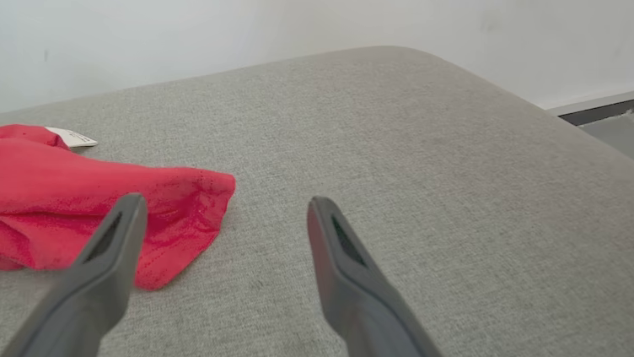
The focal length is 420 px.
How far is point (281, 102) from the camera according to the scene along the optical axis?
35.0cm

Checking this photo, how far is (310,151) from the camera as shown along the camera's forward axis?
28.7 cm

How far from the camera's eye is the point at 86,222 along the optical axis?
19.0 cm

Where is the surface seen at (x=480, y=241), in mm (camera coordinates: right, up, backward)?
(81, -32, -232)

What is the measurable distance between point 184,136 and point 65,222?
0.13 m

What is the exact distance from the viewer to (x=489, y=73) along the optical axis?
0.82 meters

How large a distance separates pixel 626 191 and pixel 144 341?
27.5cm

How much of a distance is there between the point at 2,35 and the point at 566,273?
2.107 feet

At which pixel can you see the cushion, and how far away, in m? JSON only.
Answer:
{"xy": [411, 182], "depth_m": 0.268}

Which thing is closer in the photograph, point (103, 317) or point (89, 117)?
point (103, 317)

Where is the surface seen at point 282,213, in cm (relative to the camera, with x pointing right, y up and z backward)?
(-2.0, -2.0, -23.5)

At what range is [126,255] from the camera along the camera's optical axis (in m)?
0.08

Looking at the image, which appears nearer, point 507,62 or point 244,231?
point 244,231

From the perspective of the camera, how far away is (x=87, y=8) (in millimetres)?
509

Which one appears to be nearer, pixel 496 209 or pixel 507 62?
pixel 496 209

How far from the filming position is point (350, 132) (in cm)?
31.1

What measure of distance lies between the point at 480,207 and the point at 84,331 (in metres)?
0.23

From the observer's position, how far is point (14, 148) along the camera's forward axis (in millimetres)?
195
